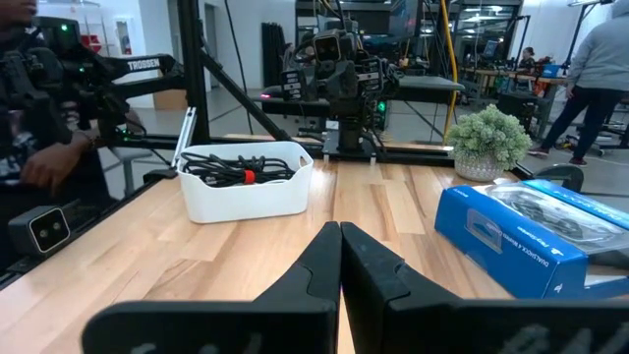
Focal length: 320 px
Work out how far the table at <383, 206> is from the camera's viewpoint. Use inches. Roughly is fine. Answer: 21
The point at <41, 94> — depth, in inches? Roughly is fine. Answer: 25
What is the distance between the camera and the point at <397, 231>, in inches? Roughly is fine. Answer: 18
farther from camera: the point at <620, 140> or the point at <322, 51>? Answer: point at <620, 140>
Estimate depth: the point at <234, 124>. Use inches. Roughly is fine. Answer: 136
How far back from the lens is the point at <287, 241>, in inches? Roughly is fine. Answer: 17
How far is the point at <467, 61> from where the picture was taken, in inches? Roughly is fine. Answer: 174
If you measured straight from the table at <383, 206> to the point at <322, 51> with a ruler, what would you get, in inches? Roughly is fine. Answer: 11
